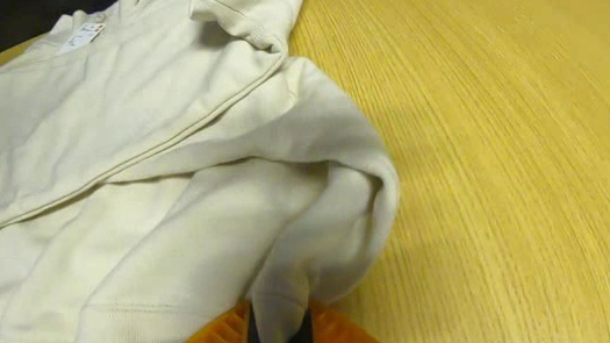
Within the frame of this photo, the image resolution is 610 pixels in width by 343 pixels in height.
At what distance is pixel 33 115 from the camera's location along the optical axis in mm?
253

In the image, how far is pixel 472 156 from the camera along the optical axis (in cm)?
19.1

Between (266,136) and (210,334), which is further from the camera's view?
(266,136)

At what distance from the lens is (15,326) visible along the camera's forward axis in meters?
0.13

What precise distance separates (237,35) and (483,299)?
0.717 ft

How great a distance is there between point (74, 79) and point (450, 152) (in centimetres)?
30.7

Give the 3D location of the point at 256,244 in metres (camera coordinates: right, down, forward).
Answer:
(-0.021, 0.037, 0.162)

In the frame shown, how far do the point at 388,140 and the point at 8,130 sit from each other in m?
0.31

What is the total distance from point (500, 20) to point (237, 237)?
0.29 metres

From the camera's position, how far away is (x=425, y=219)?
0.17 meters

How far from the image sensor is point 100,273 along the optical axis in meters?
0.16

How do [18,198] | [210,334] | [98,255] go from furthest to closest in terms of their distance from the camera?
[18,198], [98,255], [210,334]

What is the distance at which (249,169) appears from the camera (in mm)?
189

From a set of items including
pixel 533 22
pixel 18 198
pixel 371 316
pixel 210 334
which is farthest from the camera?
pixel 533 22

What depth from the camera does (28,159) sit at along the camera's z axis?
0.22m

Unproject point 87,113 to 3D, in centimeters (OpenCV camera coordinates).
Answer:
(-16.3, -4.7, 24.2)

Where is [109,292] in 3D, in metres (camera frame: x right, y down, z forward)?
(-0.084, 0.063, 0.141)

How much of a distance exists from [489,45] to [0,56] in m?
0.61

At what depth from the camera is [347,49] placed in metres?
0.27

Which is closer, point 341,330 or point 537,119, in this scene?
point 341,330

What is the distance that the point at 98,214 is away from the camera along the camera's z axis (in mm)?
188

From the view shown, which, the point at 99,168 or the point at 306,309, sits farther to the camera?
the point at 99,168

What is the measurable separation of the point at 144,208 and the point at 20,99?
21.8cm
